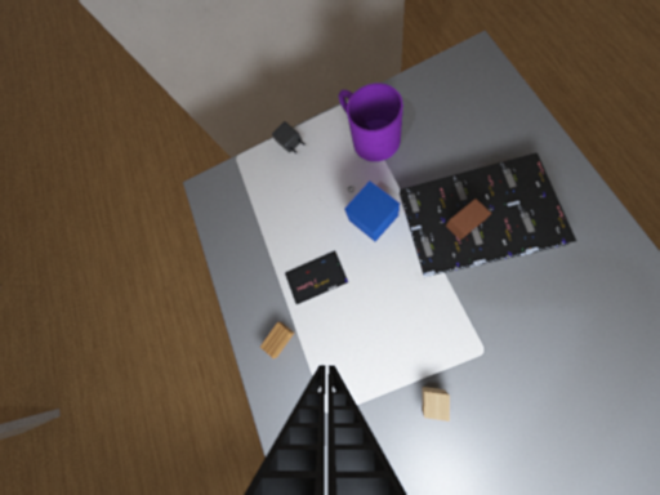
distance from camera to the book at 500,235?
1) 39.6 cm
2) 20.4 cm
1) 39.6 cm
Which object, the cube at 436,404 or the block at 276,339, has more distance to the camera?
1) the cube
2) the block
2) the block
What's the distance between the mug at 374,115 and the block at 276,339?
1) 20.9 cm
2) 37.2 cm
2) 37.2 cm
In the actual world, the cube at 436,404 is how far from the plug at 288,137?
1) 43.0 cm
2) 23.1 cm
1) 43.0 cm
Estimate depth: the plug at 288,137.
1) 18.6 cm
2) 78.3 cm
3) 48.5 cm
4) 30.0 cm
3) 48.5 cm
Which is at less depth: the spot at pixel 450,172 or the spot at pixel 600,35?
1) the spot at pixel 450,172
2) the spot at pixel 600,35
1) the spot at pixel 450,172
